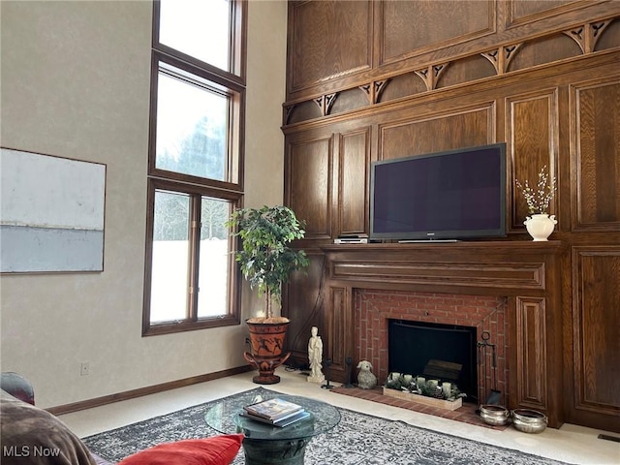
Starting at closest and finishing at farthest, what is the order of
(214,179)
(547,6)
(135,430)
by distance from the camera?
(135,430)
(547,6)
(214,179)

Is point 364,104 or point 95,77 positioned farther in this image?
point 364,104

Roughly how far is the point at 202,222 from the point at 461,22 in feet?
10.6

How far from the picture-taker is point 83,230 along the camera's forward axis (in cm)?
383

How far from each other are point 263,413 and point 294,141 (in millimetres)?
3968

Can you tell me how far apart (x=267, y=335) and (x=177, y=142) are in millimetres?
2168

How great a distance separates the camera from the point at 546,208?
3.78 metres

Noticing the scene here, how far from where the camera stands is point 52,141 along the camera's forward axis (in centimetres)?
369

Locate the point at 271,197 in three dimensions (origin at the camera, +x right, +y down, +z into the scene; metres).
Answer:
(-0.46, -0.43, 5.58)

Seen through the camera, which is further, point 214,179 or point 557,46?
point 214,179

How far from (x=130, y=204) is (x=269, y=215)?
4.62ft

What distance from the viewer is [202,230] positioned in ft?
16.0

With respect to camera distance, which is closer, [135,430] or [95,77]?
[135,430]

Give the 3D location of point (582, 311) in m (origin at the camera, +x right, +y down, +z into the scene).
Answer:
(2.10, 0.61, 3.56)

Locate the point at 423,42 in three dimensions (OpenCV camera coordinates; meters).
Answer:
(1.15, -1.92, 4.66)

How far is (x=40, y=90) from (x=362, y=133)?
3.02 meters

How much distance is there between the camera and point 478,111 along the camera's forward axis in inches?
166

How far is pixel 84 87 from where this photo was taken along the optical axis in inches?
154

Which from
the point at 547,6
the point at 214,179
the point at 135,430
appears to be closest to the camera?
the point at 135,430

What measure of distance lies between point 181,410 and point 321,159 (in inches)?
120

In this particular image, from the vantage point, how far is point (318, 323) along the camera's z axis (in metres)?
5.20

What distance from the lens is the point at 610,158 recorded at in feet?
11.6

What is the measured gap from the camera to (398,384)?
4.24 m
